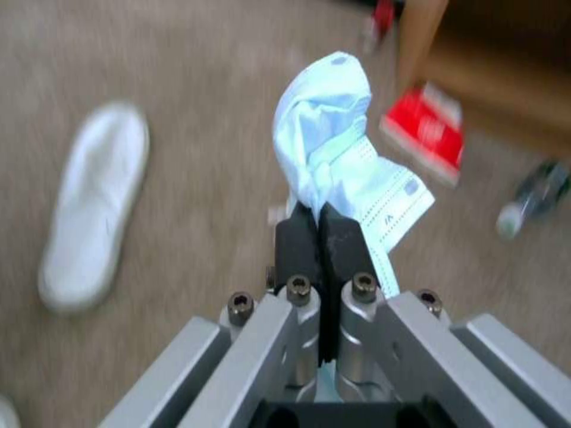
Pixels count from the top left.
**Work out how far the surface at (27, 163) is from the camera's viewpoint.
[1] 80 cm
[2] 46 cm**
[2]

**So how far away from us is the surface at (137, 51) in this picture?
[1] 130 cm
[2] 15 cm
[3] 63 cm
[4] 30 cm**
[3]

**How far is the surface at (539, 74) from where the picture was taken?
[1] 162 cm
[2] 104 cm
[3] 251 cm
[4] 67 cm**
[4]

